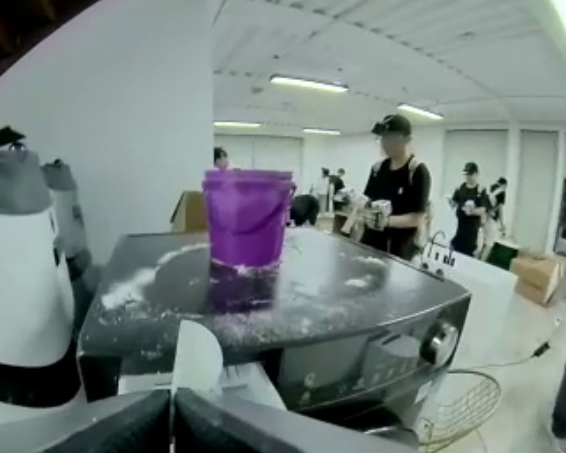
The spot at pixel [393, 85] appears at a camera distance of 4369 mm.
The spot at pixel [206, 238] appears at a camera distance of 665 mm.
The spot at pixel [285, 184] appears at a camera distance of 466 mm.
